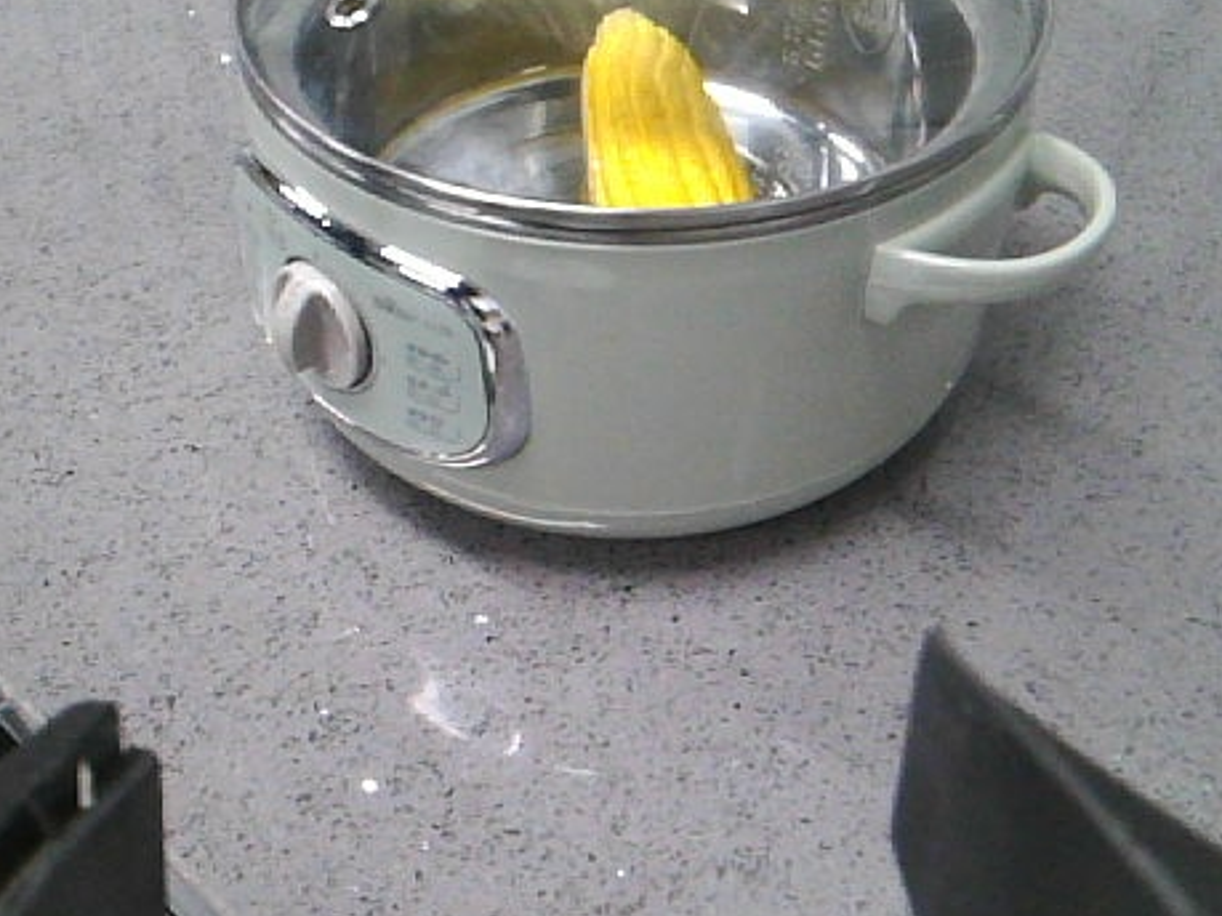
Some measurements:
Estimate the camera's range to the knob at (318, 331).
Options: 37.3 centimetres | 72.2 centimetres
37.3 centimetres
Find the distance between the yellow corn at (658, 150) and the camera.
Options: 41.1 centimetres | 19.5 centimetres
41.1 centimetres
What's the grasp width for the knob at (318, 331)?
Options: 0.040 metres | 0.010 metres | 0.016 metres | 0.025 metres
0.040 metres
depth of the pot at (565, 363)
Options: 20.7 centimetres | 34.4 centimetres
34.4 centimetres
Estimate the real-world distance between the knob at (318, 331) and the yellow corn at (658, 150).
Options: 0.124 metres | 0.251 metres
0.124 metres
